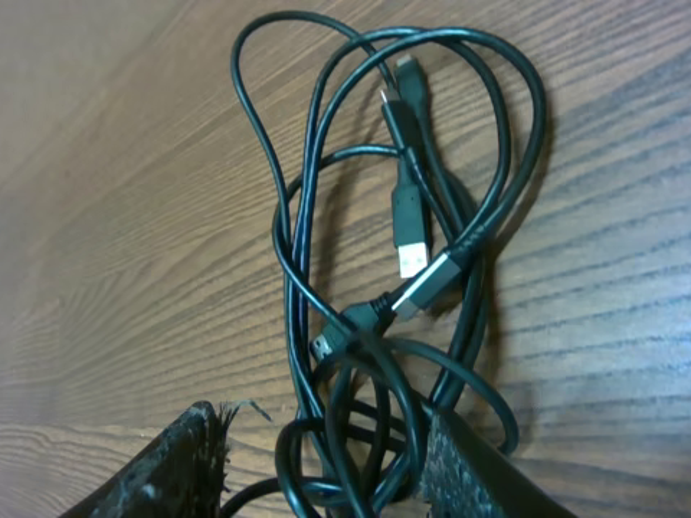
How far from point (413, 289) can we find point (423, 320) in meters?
0.02

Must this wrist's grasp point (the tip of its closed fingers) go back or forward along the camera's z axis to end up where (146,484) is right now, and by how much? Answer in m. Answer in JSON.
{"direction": "back", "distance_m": 0.033}

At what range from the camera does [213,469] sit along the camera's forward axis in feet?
0.30

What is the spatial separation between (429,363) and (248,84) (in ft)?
0.76

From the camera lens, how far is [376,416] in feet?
0.60

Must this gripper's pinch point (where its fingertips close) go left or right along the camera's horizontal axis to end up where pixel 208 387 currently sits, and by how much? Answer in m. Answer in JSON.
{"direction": "left", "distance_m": 0.076}

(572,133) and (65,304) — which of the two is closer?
(572,133)

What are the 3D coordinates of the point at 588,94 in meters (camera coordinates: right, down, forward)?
(0.085, -0.058, 0.164)

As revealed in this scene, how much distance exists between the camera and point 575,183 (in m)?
0.16

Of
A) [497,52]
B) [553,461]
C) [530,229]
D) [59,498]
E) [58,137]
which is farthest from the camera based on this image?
[58,137]

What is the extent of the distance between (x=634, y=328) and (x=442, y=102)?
0.12 m

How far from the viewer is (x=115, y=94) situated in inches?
19.39

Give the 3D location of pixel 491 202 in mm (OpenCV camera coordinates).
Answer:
(51, -20, 164)

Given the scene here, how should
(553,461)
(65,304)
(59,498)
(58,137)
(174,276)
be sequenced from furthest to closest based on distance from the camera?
1. (58,137)
2. (65,304)
3. (59,498)
4. (174,276)
5. (553,461)

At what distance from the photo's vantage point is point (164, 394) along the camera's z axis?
0.963ft

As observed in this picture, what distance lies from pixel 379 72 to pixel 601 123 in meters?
0.11

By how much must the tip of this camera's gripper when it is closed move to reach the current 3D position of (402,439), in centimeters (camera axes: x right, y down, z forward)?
(2.4, 3.1, 7.5)

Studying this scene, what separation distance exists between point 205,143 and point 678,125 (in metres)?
0.28

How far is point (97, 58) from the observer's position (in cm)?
50.0

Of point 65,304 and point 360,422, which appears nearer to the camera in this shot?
point 360,422

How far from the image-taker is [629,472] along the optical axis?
13.2cm

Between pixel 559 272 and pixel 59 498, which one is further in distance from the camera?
pixel 59 498

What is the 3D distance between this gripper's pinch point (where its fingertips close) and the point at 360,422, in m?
0.10

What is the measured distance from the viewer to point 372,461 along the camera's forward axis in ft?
0.51

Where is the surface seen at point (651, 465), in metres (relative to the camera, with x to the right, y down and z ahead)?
(0.084, 0.057, 0.130)

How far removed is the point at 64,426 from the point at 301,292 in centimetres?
31.1

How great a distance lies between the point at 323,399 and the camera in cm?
20.5
